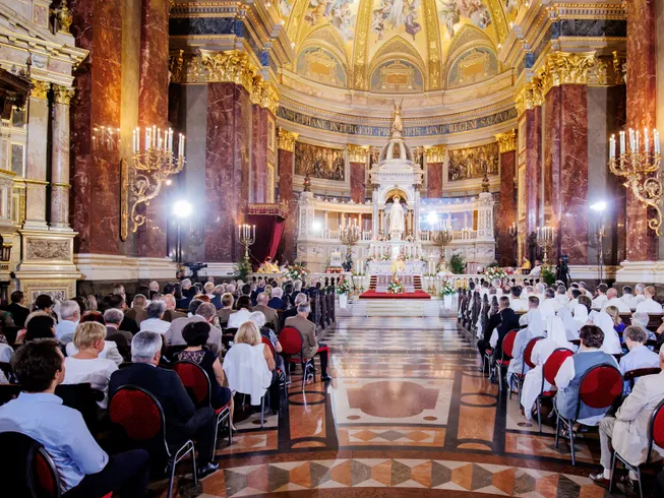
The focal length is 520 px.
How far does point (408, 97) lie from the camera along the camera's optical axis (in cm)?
2910

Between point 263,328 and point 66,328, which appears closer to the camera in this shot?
point 66,328

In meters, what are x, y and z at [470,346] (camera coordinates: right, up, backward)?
(3.01, -2.10, -11.02)

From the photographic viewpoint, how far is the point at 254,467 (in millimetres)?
4808

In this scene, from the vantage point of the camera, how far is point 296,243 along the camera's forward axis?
85.3ft

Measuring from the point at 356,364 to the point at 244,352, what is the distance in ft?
12.5

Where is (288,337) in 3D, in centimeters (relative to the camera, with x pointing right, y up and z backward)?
(-60, -127, -752)

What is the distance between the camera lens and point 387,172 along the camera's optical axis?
26737mm

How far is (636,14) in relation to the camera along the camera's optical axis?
12.8 meters

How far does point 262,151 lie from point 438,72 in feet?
42.0

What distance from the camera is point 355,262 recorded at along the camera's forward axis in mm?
24794

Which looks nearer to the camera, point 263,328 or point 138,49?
point 263,328

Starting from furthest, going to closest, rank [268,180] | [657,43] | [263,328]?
1. [268,180]
2. [657,43]
3. [263,328]

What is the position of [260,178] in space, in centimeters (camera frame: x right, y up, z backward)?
(-270, 275, -2105)

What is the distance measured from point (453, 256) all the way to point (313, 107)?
10.7 m

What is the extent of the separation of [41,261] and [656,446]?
33.2ft

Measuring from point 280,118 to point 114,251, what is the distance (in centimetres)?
1542

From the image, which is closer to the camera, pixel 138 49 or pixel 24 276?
pixel 24 276

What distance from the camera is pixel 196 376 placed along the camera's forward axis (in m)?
4.69

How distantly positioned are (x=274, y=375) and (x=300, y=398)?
2.80ft

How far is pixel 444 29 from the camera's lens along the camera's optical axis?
2787 centimetres

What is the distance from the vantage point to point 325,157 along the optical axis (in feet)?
92.8

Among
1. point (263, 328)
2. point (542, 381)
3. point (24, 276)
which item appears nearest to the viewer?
point (542, 381)
